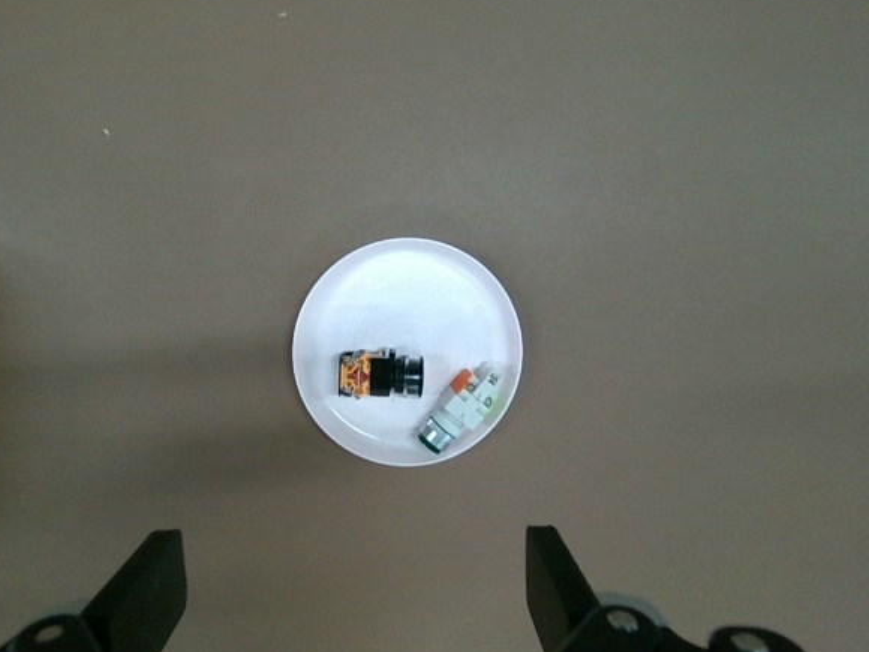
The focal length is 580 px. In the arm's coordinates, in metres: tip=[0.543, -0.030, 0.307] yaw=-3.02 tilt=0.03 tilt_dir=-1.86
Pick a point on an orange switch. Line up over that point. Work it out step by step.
Orange switch: at (375, 373)
Where the gripper would land: (371, 371)
Offset right in the picture ~ 0.003 m
Offset up in the picture ~ -0.002 m
Picture right, in the arm's axes = (cos(yaw), sin(yaw)) = (cos(-3.02), sin(-3.02)) = (-0.993, -0.121)
Picture up, in the arm's axes = (-sin(yaw), cos(yaw)) = (0.121, -0.993)
Move = offset right * picture right + offset up * picture up = 0.003 * (-0.993, -0.121) + (-0.002) * (0.121, -0.993) = (-0.003, 0.002) m
Target = tip + move = (0.543, -0.030) + (-0.003, 0.002) = (0.540, -0.028) m
Length of the move = sqrt((-0.003)**2 + 0.002**2) = 0.004 m
Lined up before the move (within 0.02 m)? 0.004 < 0.02, so yes
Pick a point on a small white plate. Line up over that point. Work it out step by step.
Small white plate: at (360, 288)
Where the gripper would land: (371, 371)
Offset right in the picture ~ -0.008 m
Offset up in the picture ~ 0.063 m
Picture right, in the arm's axes = (cos(yaw), sin(yaw)) = (cos(-3.02), sin(-3.02)) = (-0.993, -0.121)
Picture up, in the arm's axes = (-sin(yaw), cos(yaw)) = (0.121, -0.993)
Move = offset right * picture right + offset up * picture up = -0.008 * (-0.993, -0.121) + 0.063 * (0.121, -0.993) = (0.016, -0.062) m
Target = tip + move = (0.543, -0.030) + (0.016, -0.062) = (0.559, -0.092) m
Length of the move = sqrt(0.016**2 + (-0.062)**2) = 0.064 m
Lined up before the move (within 0.02 m)? 0.064 >= 0.02, so no
